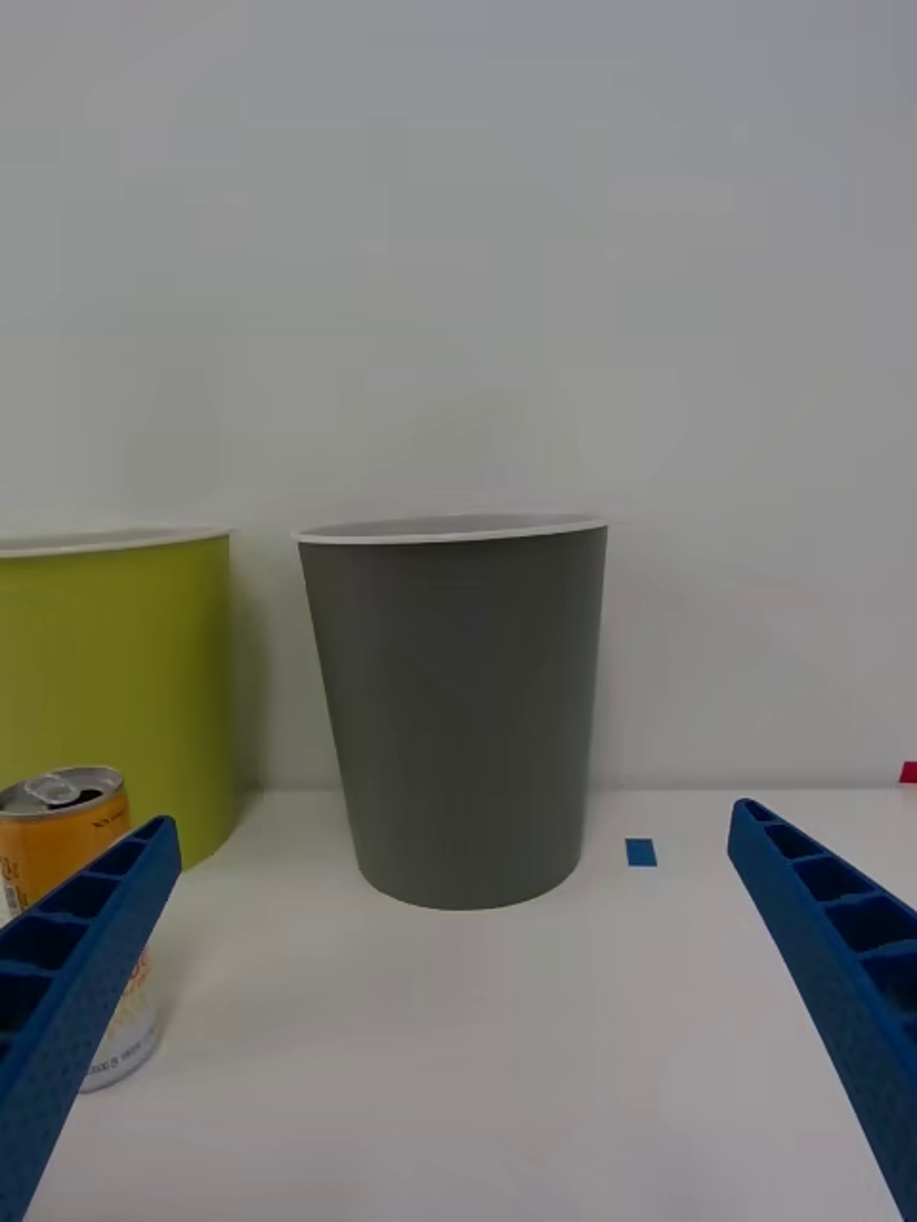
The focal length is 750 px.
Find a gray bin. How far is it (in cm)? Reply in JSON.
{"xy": [459, 694], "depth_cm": 41.7}
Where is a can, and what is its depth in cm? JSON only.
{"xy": [48, 829], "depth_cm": 30.4}
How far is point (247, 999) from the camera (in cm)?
38.2
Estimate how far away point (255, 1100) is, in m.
0.32
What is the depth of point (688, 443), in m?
0.56
